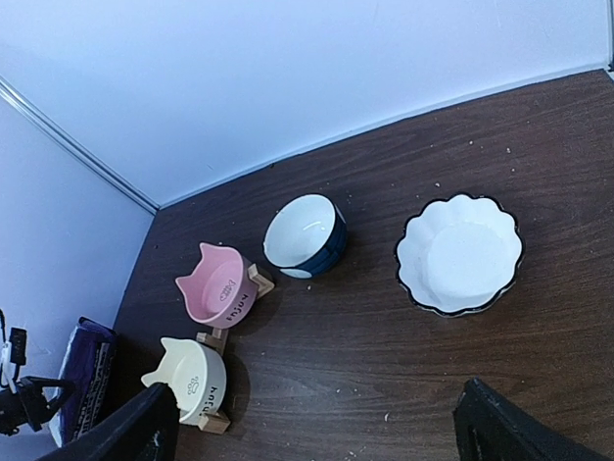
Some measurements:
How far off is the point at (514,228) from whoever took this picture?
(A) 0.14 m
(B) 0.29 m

(B)

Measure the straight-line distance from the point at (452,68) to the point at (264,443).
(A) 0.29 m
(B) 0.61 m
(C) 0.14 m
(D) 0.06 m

(B)

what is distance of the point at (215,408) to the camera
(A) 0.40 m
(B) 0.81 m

(A)

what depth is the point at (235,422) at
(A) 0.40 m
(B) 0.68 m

(A)

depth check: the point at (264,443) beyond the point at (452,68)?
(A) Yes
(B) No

(B)

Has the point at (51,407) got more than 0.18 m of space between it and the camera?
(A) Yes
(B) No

(A)

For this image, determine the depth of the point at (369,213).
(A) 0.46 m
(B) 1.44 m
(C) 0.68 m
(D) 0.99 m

(A)

